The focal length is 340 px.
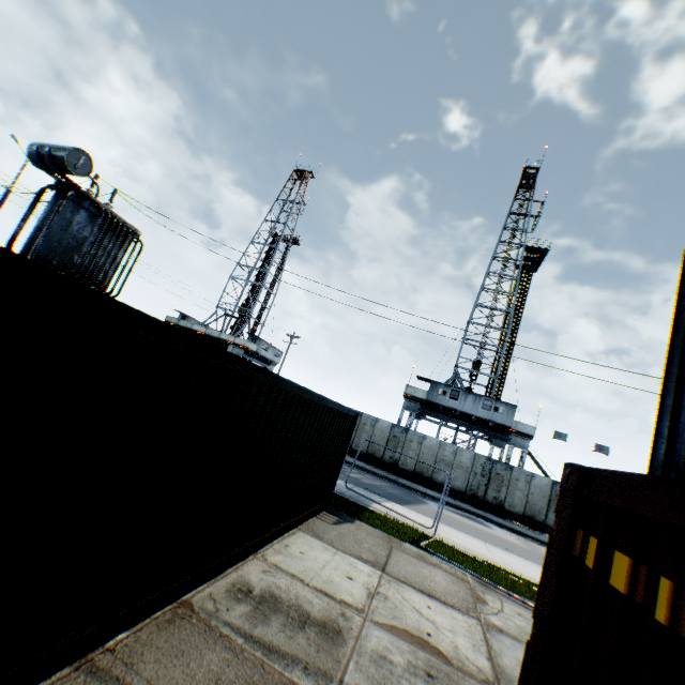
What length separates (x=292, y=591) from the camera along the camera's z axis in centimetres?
530

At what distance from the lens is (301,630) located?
4469mm

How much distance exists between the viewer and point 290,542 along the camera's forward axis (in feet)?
23.1

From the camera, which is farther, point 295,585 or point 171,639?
point 295,585

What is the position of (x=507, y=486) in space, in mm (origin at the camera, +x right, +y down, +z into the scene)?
(11127, 9687, 23047)

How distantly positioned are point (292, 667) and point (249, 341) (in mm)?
38722

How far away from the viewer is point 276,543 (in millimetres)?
6770

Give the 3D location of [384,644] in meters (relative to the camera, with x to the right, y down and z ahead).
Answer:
(0.59, 4.25, 4.81)

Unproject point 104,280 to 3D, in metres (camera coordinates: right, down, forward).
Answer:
(-7.96, -2.06, 11.45)

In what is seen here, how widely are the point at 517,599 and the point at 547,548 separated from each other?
8323 millimetres

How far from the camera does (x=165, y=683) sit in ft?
10.2

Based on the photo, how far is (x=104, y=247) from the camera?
11.7 m

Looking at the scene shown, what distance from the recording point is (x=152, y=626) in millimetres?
3680

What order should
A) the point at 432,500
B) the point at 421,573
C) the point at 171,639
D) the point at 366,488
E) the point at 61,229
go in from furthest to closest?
1. the point at 432,500
2. the point at 366,488
3. the point at 61,229
4. the point at 421,573
5. the point at 171,639

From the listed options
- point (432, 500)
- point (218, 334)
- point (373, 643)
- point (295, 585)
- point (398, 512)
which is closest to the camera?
point (373, 643)

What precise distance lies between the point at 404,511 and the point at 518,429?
18.6m

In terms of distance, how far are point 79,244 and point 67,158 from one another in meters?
2.48

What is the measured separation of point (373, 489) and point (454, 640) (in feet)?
39.0

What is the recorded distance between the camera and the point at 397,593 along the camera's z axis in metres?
6.50

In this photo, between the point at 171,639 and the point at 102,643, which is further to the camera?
the point at 171,639

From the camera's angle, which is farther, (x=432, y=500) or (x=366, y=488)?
(x=432, y=500)

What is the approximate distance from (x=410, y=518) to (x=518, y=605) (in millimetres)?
4343

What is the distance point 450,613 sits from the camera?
6445mm
